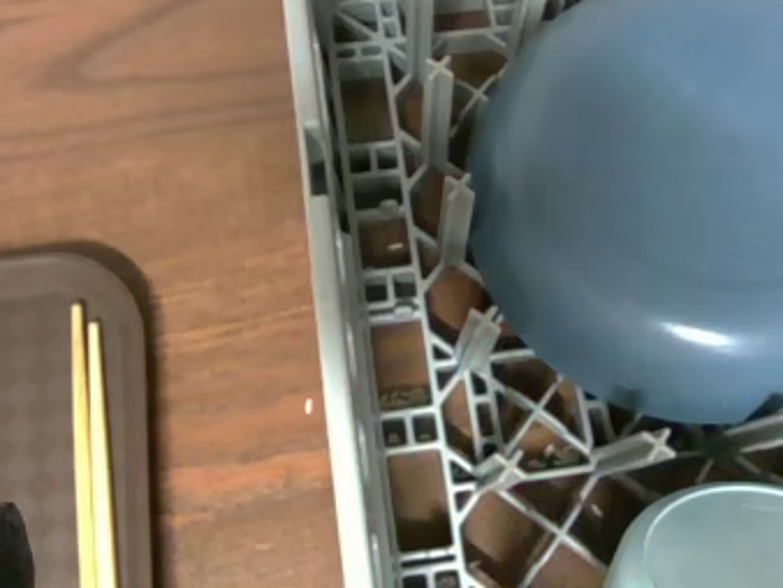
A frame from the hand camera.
Suppose the dark blue bowl located at x=712, y=165 moved straight down the image without any sideways drift. Would it end up in the right half of the frame? Yes
Moving the dark blue bowl located at x=712, y=165 which way, left or right, would make it more off-centre in the picture? Right
